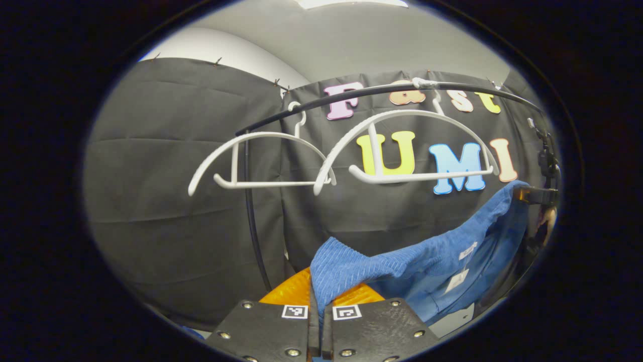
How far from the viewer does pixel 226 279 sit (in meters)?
0.600

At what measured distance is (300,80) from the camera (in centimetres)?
210.9

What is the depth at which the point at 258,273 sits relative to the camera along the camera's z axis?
734 mm

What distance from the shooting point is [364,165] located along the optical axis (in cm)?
83.1

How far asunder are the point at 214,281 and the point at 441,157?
1.424m

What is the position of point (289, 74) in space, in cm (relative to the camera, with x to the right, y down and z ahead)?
(-49.7, -192.4, 190.7)

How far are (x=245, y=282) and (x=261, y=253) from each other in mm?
244

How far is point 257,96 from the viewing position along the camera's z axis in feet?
3.159

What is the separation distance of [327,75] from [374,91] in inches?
111.67

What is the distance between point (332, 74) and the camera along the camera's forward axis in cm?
221.6

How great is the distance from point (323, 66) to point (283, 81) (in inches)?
54.41

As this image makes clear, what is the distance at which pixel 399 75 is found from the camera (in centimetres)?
78.8

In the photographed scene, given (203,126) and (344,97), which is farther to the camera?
(203,126)

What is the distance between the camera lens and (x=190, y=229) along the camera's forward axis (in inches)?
21.22

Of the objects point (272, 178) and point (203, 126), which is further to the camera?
point (272, 178)

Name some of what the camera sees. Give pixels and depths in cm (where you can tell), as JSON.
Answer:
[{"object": "dark rail", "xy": [381, 89], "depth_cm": 22.8}, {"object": "blue ribbed garment", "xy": [427, 261]}]

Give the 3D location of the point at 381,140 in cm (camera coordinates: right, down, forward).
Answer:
(33.1, -27.5, 82.3)

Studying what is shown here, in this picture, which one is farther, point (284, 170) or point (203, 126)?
point (284, 170)
